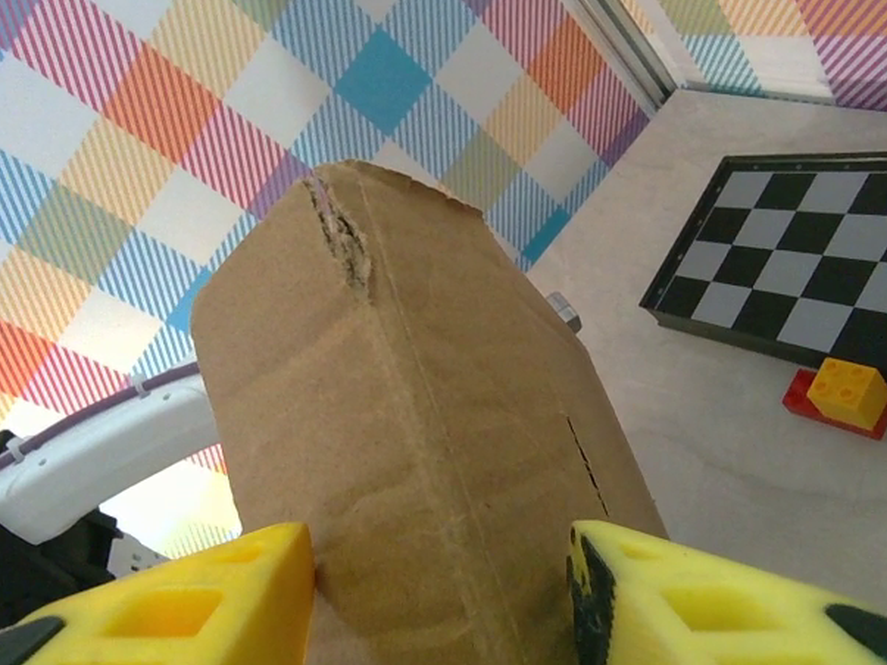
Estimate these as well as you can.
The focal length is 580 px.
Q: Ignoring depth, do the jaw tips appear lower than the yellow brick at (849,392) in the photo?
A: yes
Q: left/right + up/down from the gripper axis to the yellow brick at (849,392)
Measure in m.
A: right by 0.280, then down by 0.132
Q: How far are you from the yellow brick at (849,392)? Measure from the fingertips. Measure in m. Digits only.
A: 0.406
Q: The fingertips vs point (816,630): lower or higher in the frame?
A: higher
